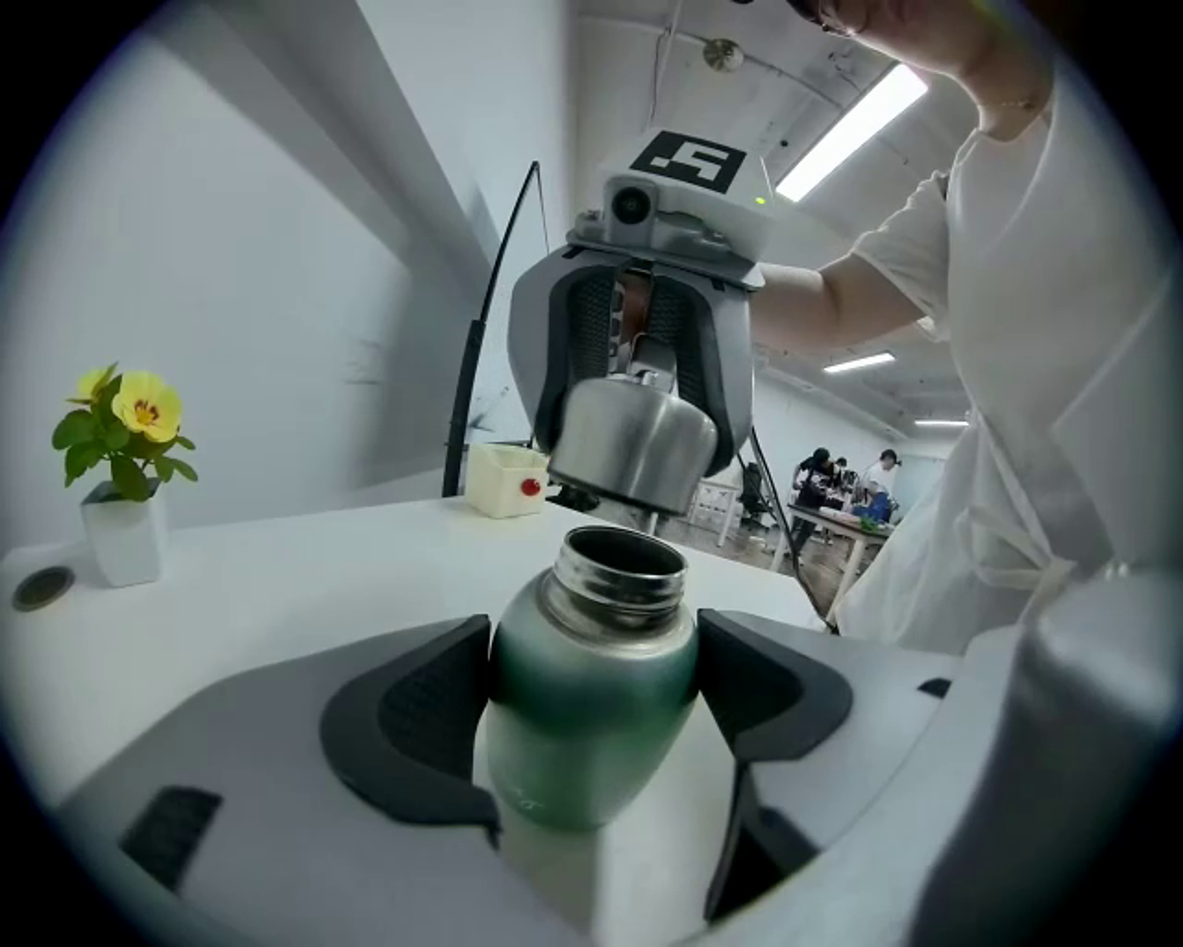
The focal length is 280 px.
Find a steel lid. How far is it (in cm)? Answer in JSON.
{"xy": [633, 437], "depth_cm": 7.2}
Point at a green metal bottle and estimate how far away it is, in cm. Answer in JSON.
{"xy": [586, 713], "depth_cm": 6.7}
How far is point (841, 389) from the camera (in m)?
4.058
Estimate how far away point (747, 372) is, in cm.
10.1
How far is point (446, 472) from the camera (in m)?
0.663
